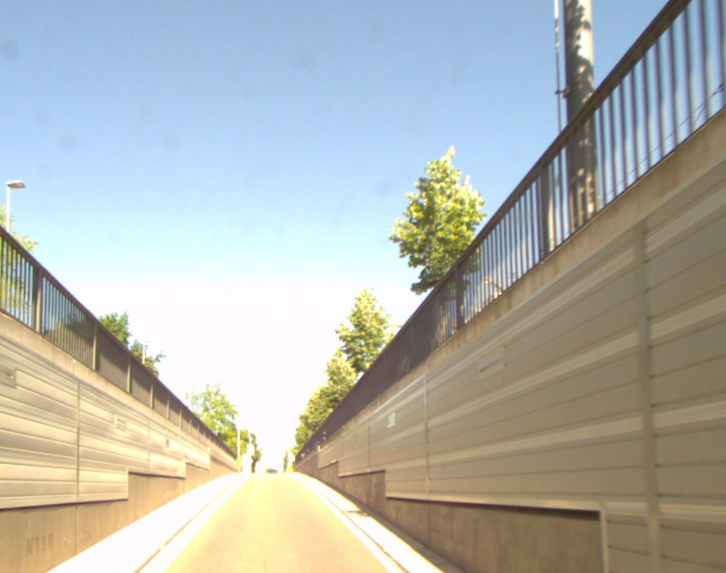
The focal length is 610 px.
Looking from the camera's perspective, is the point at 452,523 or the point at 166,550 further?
the point at 166,550

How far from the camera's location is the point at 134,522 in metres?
10.7

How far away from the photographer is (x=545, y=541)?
4680 mm

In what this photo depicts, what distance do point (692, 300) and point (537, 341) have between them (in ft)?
5.98

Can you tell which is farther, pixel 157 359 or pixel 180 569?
pixel 157 359

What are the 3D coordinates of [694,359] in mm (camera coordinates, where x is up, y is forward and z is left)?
(-398, 3337, -1613)

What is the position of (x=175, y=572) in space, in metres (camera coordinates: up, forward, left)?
(-3.62, 7.07, 2.42)

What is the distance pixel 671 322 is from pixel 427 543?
5414 millimetres

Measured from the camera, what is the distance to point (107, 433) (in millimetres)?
9278

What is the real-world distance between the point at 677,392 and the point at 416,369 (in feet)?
22.7

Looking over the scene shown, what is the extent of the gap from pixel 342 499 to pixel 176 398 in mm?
5835

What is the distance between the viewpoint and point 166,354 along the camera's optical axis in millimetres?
60205

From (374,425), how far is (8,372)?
8184 millimetres

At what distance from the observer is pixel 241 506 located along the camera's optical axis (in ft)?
49.6

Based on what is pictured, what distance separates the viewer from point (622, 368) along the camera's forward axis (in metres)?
3.95

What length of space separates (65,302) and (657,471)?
25.0ft

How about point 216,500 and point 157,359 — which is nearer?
point 216,500

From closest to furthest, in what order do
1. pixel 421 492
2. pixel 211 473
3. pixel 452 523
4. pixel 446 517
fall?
pixel 452 523 < pixel 446 517 < pixel 421 492 < pixel 211 473

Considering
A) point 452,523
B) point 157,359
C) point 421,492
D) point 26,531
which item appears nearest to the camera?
point 26,531

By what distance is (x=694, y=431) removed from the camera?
323 cm

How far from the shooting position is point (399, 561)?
7.84 m

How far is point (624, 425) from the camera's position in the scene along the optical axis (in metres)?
3.85

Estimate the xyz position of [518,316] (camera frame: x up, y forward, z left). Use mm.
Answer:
(-304, 5795, -1321)
